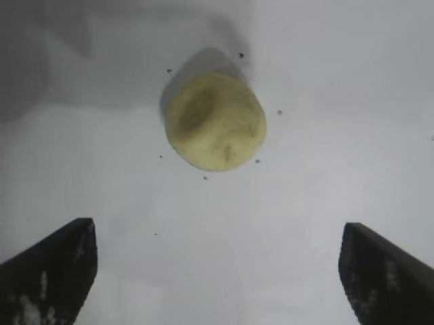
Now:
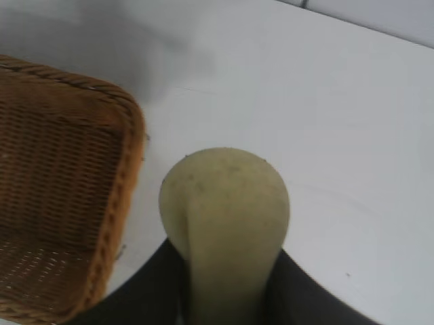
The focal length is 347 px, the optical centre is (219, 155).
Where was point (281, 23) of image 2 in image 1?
out of view
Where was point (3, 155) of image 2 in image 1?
out of view
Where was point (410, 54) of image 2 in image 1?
out of view
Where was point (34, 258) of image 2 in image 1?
out of view
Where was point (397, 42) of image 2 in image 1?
out of view
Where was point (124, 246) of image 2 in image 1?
out of view
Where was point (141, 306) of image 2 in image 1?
on the gripper
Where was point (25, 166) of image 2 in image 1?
out of view
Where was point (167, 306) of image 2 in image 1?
on the gripper
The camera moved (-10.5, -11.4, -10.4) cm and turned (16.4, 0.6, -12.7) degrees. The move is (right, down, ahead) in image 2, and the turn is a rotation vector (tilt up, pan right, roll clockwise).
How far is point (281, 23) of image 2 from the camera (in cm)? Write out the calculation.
Match in image 1: out of view, so can't triangulate
Depth: about 34.7 cm
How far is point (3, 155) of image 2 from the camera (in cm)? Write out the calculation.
Match in image 1: out of view, so can't triangulate
Depth: about 33.6 cm
